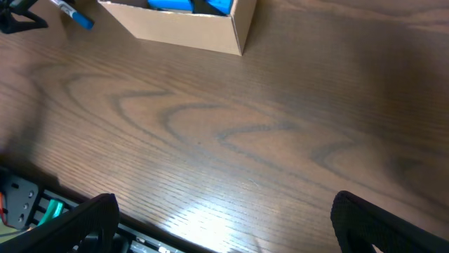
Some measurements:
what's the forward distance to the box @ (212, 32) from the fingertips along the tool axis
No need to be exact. Close to 0.25 metres.
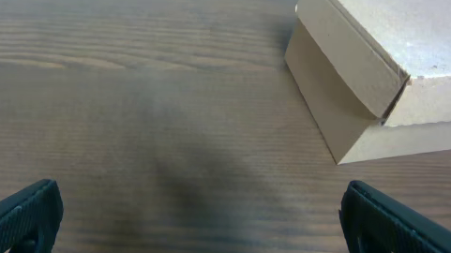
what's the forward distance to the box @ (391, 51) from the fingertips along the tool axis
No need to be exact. Close to 0.11 metres.
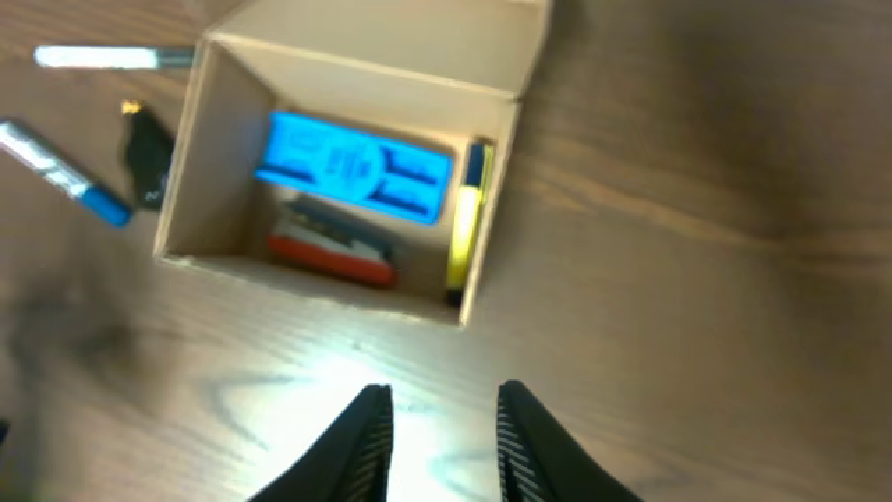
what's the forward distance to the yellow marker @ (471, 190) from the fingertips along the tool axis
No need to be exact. Close to 0.25 metres.
